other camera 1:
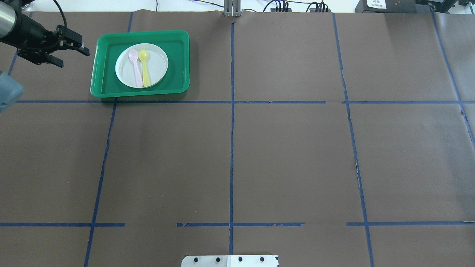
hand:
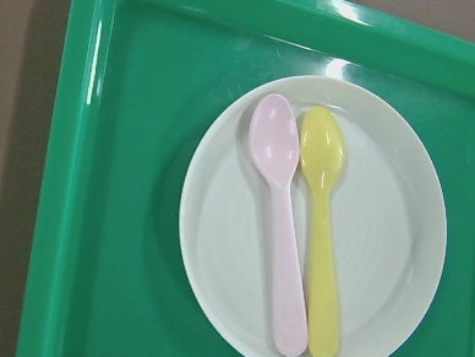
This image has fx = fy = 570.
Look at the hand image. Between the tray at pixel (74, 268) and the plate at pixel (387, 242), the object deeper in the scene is the plate.
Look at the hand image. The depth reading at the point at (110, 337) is three hundred eighteen millimetres.
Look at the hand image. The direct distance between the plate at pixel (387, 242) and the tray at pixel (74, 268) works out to two hundred three millimetres.
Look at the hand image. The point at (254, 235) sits three hundred forty-eight millimetres from the camera.
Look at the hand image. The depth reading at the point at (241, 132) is three hundred fifty millimetres.
